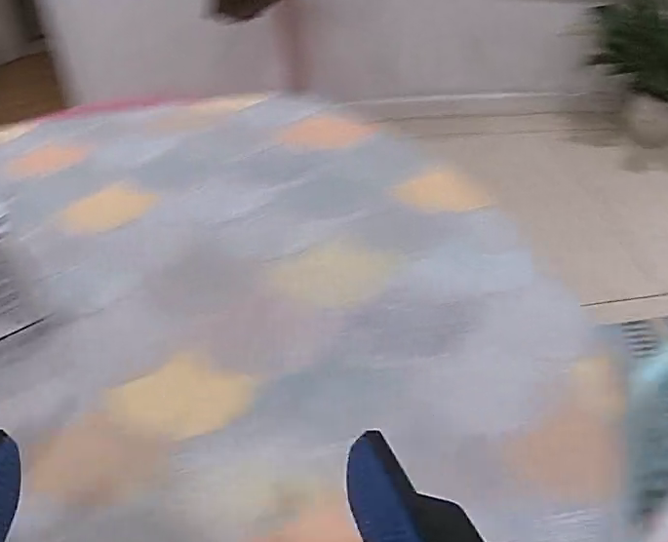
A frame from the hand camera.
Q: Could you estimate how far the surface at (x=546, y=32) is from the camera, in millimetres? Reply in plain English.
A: The camera sees the surface at (x=546, y=32) at a depth of 1805 millimetres.
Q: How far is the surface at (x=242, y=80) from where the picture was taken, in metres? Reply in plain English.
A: The estimated depth of the surface at (x=242, y=80) from the camera is 1.802 metres.
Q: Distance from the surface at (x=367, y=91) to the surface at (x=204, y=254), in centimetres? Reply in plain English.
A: The vector from the surface at (x=204, y=254) to the surface at (x=367, y=91) has a length of 169.4 centimetres.
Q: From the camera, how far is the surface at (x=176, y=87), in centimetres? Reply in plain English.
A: Looking through the camera, the surface at (x=176, y=87) is about 179.2 centimetres away.
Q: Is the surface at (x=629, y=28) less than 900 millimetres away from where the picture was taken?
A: No.
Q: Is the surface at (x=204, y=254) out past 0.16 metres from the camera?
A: Yes.
